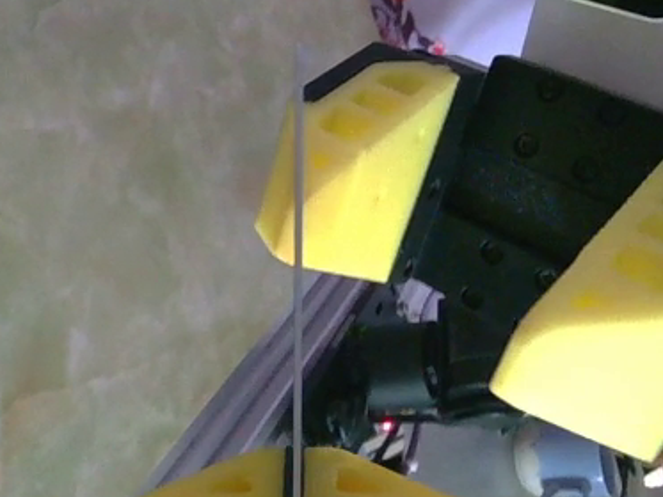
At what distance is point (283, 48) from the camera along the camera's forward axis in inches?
20.27

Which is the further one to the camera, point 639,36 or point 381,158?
point 639,36

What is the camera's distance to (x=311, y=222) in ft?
0.446

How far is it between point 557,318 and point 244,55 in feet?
1.286

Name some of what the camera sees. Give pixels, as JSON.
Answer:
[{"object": "card", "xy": [295, 315]}]

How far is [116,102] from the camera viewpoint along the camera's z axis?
35.0 cm

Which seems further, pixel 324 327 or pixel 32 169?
pixel 324 327

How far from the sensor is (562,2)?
0.176 metres

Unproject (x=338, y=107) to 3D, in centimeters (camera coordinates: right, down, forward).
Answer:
(0.1, -3.1, 15.3)

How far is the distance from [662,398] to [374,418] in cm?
39.5

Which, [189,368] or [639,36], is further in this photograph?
[189,368]

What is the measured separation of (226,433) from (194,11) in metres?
0.254

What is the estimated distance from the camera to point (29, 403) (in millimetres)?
278

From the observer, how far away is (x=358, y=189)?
146 mm

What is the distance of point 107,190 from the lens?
33.4 centimetres

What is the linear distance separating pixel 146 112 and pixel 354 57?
0.226m

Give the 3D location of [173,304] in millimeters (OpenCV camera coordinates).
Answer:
(-83, 29, 364)

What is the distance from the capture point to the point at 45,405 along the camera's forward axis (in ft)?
0.935
